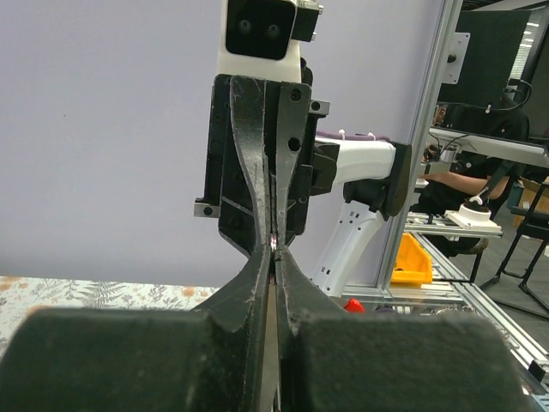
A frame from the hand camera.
Query: The spot at pixel (33, 268) further away than the spot at pixel (495, 227)? Reply YES or NO.
Result: NO
Query: Does the camera see the spot at pixel (295, 148) from a shorter distance than the spot at pixel (436, 58)? Reply YES or NO.
Result: YES
Query: How far do you reckon the spot at pixel (295, 148) is from the spot at pixel (436, 58)? A rough figure will do.
Result: 65 centimetres
Query: Estimate how far the spot at pixel (495, 227) lies from the spot at pixel (33, 268) in the physical scene. A rough figure will do.
Result: 161 centimetres
Query: Quick check: how far is the spot at pixel (134, 126) from the spot at pixel (43, 112)? A rough figure will do.
Result: 19 centimetres
Query: Estimate depth: the spot at pixel (43, 112). A rough figure will do.
Result: 70 centimetres
